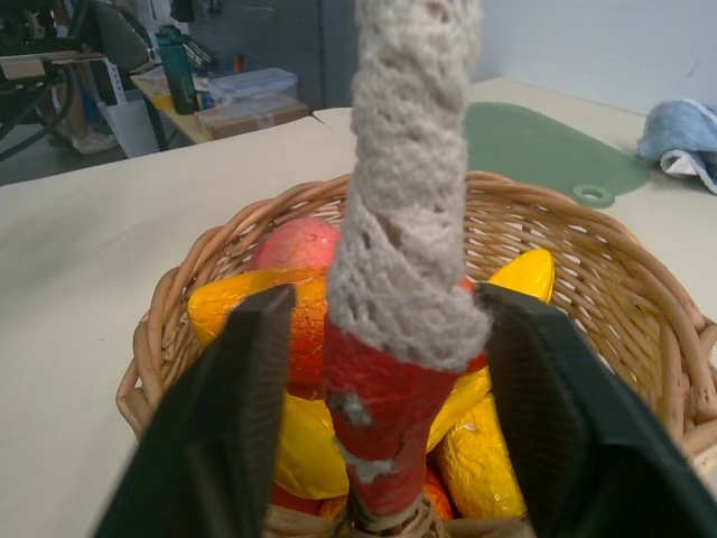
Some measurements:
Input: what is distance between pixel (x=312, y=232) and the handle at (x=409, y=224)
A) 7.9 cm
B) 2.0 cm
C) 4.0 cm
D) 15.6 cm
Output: D
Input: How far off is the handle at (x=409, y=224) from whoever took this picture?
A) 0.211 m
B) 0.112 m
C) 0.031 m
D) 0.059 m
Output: D
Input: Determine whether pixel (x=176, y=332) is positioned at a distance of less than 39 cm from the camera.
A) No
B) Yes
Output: B
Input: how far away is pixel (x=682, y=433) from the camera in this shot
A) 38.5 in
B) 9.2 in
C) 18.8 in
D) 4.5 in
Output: D
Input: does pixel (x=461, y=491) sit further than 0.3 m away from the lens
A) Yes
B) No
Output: B
